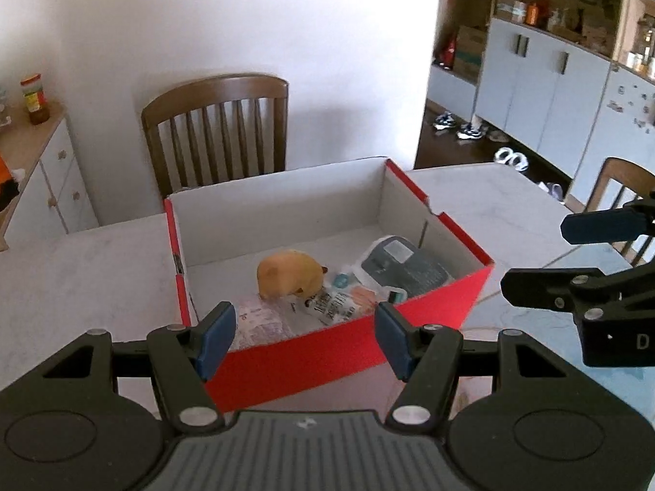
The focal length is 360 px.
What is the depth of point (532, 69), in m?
1.868
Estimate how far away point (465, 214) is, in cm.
54.2
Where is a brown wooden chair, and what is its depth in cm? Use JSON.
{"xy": [217, 127], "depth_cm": 107.1}
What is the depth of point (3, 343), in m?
0.316
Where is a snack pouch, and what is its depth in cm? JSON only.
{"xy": [341, 300], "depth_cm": 37.3}
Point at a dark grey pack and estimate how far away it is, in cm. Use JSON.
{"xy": [404, 266], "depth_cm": 37.6}
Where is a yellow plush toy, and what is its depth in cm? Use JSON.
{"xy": [291, 275], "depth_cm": 33.7}
